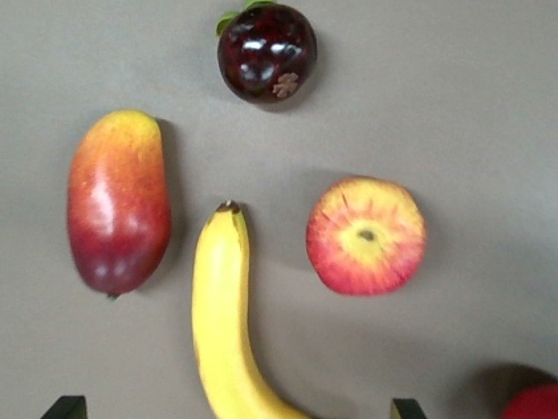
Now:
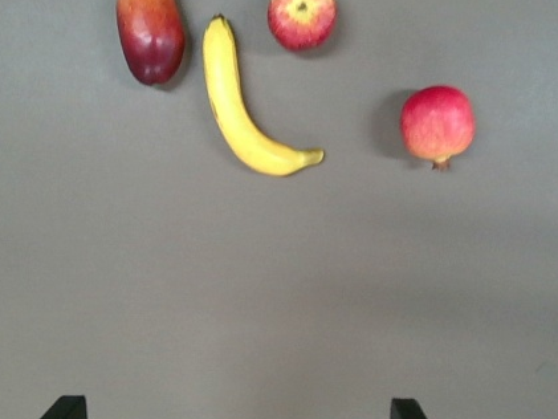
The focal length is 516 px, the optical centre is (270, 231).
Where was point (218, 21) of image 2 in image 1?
[226, 216]
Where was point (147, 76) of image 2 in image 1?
[101, 279]
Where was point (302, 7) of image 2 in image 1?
[368, 235]
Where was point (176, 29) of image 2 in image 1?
[158, 218]
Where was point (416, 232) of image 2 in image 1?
out of view
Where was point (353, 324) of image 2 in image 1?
out of view
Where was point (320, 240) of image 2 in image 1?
out of view
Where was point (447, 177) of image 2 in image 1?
out of view
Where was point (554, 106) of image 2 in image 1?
out of view
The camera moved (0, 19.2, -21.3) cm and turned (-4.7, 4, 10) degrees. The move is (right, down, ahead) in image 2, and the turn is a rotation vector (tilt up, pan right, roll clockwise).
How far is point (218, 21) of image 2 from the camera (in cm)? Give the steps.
Same point in image 1: (226, 216)
Lens distortion: small
With the camera's turn undone = (226, 216) rotated by (4.7, -4, -10) degrees = (184, 184)
Parallax in y = 184 - 21 = 163 px
Pixels from centre = 184 - 231 = -47 px
Depth = (focal length * move down - pixels from centre * move ahead) / parallax = (516 * 19.2 - (-47) * (-21.3)) / 163 = (9907.2 - 1001.1) / 163 = 8906.1 / 163 = 54.6 cm
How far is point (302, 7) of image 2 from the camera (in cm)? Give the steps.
Same point in image 1: (368, 235)
Lens distortion: small
With the camera's turn undone = (368, 235) rotated by (4.7, -4, -10) degrees = (327, 179)
Parallax in y = 179 - 7 = 172 px
Pixels from centre = 179 - 231 = -52 px
Depth = (focal length * move down - pixels from centre * move ahead) / parallax = (516 * 19.2 - (-52) * (-21.3)) / 172 = (9907.2 - 1107.6) / 172 = 8799.6 / 172 = 51.2 cm
